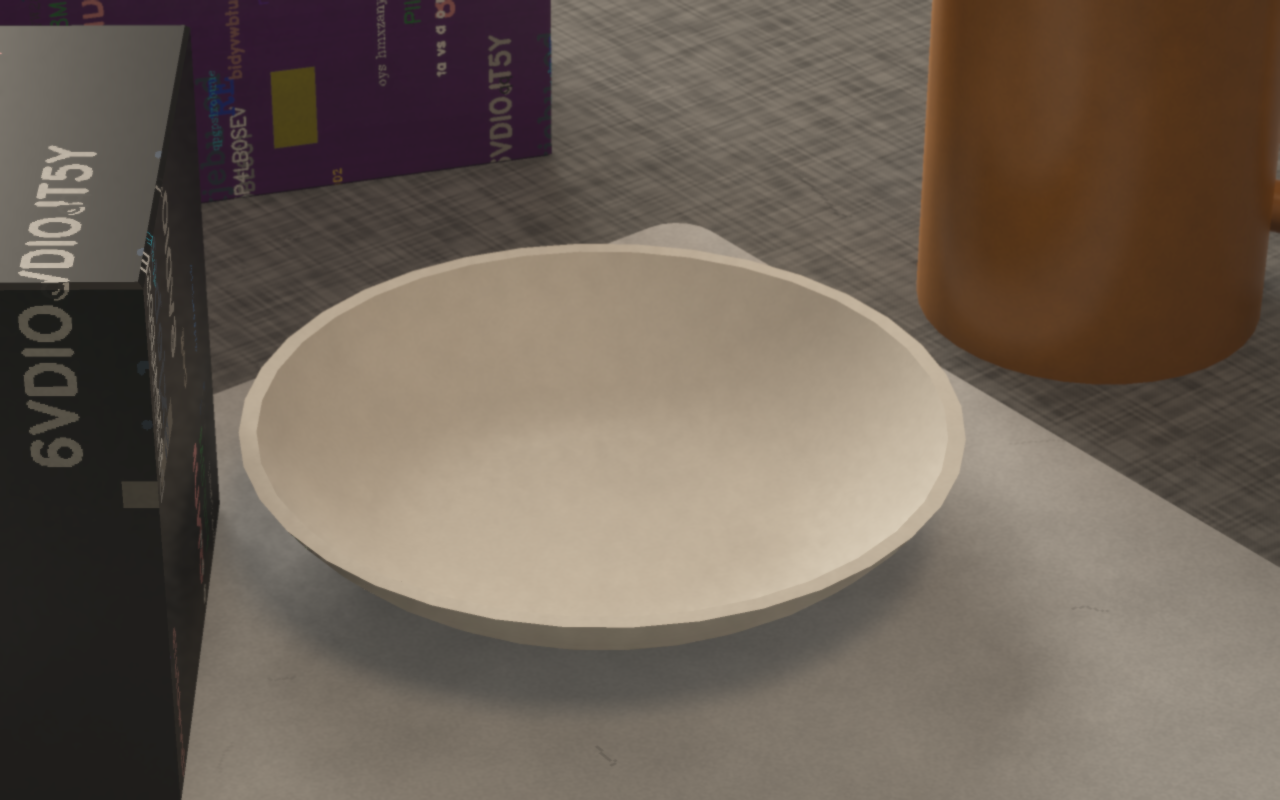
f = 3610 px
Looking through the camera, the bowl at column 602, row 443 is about 64.9 cm away.
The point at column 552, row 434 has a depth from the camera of 65.1 cm.
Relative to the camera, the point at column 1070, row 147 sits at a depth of 65.1 cm.
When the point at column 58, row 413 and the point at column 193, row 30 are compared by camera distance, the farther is the point at column 193, row 30.
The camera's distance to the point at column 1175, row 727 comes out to 58.4 cm.
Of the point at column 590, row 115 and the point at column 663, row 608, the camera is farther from the point at column 590, row 115.
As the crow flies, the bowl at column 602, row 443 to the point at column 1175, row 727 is 12.2 cm.
